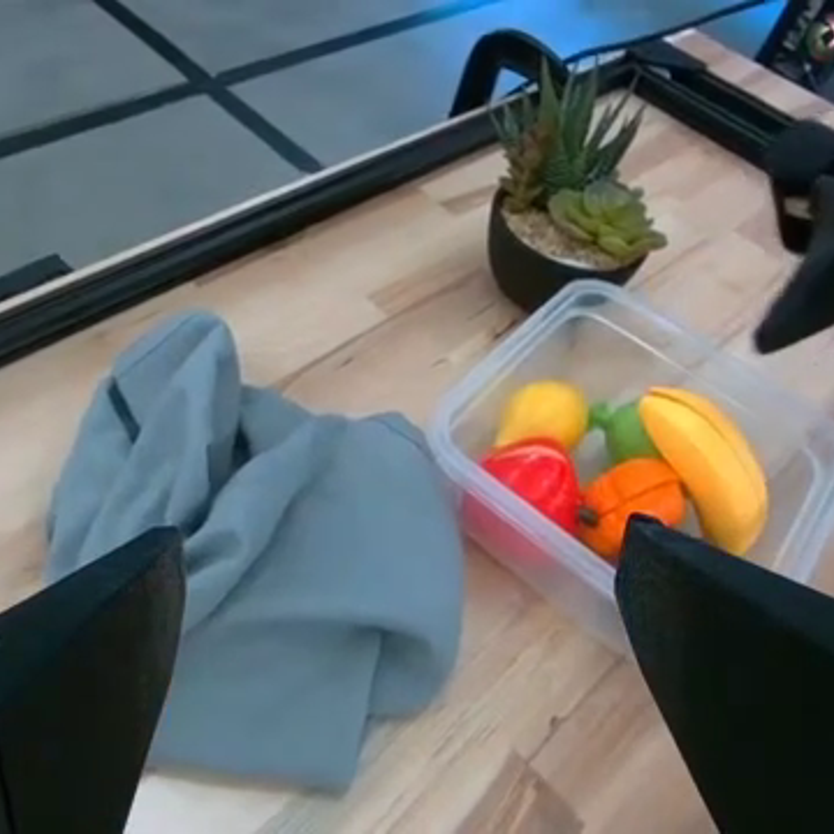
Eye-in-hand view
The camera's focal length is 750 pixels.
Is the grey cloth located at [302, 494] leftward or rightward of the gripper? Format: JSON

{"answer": "left"}

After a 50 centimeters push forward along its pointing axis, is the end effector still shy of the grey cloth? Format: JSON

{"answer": false}

